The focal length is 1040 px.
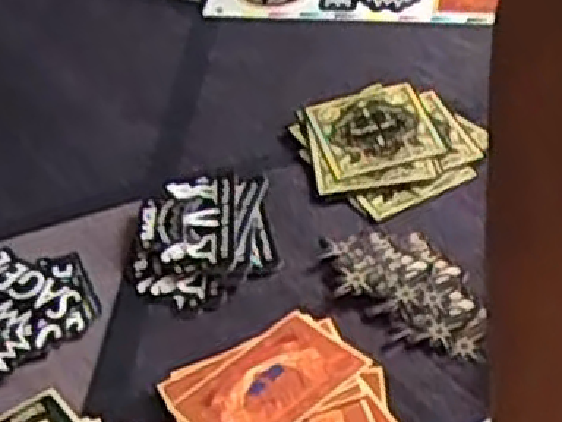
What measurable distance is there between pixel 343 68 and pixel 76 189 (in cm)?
18.1

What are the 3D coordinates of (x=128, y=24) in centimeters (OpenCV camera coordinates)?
(-10.9, -13.4, 75.4)

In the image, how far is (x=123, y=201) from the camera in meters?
0.597

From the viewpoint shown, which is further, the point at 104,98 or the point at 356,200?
the point at 104,98

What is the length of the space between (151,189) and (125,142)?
0.056 m

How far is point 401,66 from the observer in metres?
0.657

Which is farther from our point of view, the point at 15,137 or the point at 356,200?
the point at 15,137

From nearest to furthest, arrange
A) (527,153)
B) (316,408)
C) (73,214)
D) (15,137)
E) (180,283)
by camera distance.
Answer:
(527,153)
(316,408)
(180,283)
(73,214)
(15,137)

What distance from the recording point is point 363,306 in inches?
20.27

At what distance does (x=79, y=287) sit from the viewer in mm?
545

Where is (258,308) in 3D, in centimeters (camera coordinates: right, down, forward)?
(-1.1, 4.8, 52.7)

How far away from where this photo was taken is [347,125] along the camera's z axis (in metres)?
0.614

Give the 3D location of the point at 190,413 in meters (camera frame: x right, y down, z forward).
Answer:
(-0.040, 0.091, 0.480)

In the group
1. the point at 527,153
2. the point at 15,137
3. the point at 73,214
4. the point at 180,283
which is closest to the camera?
the point at 527,153

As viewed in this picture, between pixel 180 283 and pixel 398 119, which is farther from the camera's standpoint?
pixel 398 119

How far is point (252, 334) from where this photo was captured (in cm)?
51.4

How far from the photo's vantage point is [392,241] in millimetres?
548

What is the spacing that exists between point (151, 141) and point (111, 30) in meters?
0.159

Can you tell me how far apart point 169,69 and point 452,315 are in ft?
0.929

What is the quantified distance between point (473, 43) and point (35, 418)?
35.4 cm

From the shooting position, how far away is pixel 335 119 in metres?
0.618

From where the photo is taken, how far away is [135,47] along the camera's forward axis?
0.723 metres

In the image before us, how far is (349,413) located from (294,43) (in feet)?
0.995
